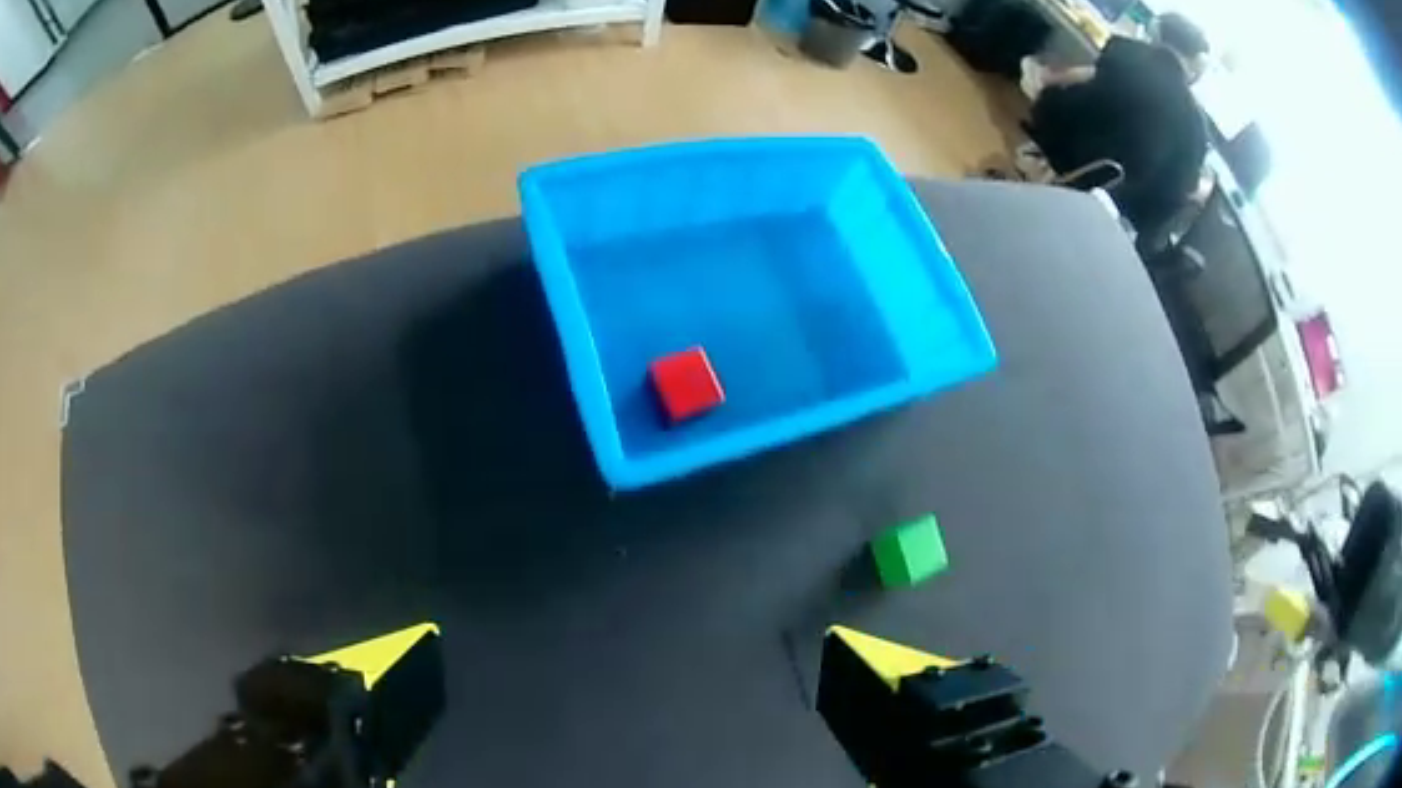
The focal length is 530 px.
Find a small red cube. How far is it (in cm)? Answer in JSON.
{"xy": [687, 382], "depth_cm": 25.2}
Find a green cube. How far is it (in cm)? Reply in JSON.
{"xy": [909, 554], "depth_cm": 24.7}
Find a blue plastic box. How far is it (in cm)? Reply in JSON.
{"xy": [787, 255], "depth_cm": 31.6}
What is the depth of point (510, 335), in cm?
28.9
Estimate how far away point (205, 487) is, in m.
0.246
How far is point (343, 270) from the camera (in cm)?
29.1
